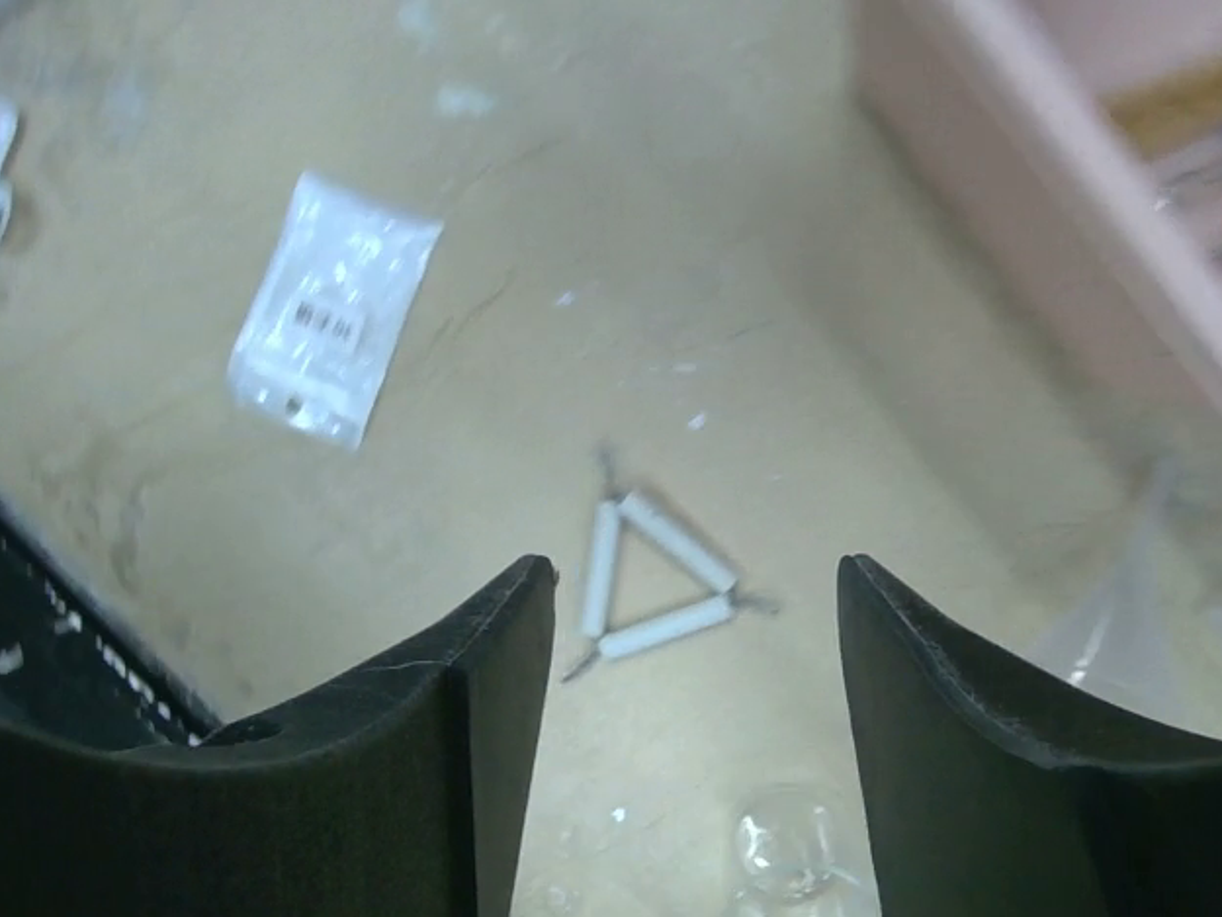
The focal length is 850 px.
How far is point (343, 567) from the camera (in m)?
0.346
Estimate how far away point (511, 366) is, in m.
0.339
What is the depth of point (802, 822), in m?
0.350
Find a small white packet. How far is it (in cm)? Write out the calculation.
Position in the image: (311, 360)
Endpoints: (286, 423), (371, 202)
Size in the image = sqrt((371 - 286)^2 + (423 - 202)^2) = 237 px
Actual size: about 9.4 cm
Depth = focal length * actual size / size in the image = 850 * 9.4 / 237 = 33.7 cm
